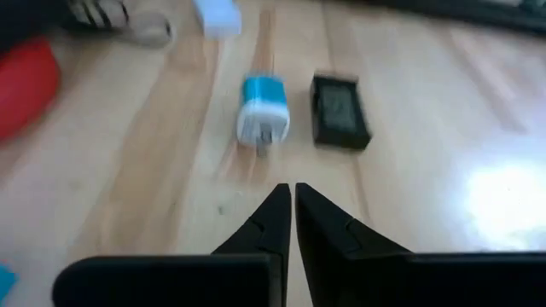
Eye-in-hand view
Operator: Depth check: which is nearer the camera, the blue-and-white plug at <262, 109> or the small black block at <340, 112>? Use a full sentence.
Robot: Of the small black block at <340, 112> and the blue-and-white plug at <262, 109>, the one nearer the lens is the blue-and-white plug.
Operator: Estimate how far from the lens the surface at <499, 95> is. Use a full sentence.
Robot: In camera coordinates, the surface at <499, 95> has a depth of 26.3 centimeters.
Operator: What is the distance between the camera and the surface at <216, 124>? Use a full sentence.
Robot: Relative to the camera, the surface at <216, 124> sits at a depth of 18.2 centimeters.
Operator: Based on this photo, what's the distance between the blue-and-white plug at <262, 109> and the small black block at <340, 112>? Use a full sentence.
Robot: The segment joining the blue-and-white plug at <262, 109> and the small black block at <340, 112> has a length of 6.1 centimeters.
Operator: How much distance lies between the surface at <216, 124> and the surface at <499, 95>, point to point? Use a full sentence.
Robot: From the surface at <216, 124> to the surface at <499, 95> it is 26.8 centimeters.
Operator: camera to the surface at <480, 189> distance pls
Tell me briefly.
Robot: The depth of the surface at <480, 189> is 18.1 centimeters.
